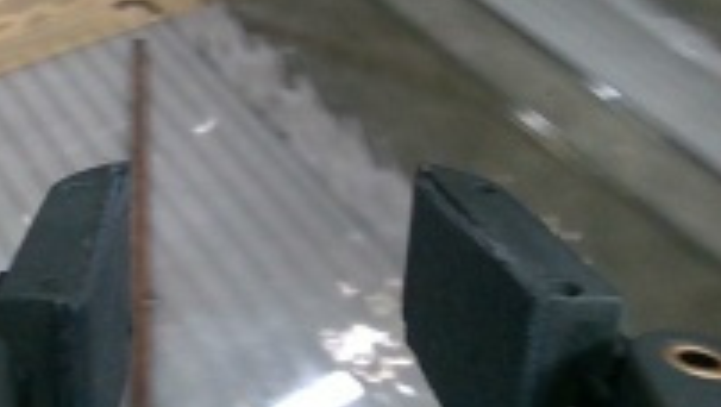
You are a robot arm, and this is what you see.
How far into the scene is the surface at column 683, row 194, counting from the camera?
191 millimeters.
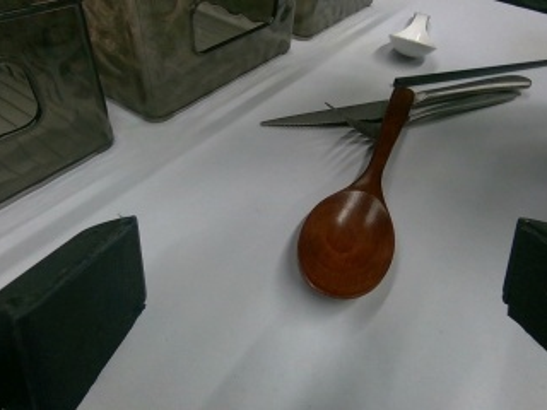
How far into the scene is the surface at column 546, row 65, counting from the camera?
340 millimeters.
